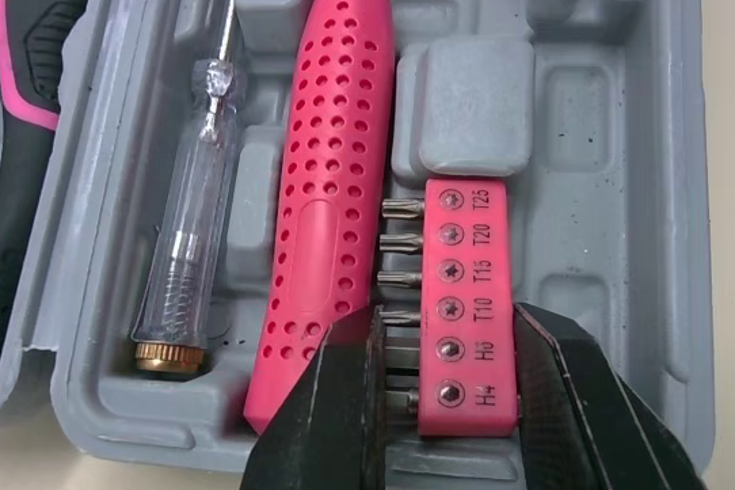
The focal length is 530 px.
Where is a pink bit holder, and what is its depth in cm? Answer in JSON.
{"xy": [463, 297], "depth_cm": 9.6}
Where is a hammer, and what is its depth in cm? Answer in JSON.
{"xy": [330, 189], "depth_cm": 10.5}
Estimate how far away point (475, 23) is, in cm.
12.4
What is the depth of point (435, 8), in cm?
12.6
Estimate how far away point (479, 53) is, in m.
0.107
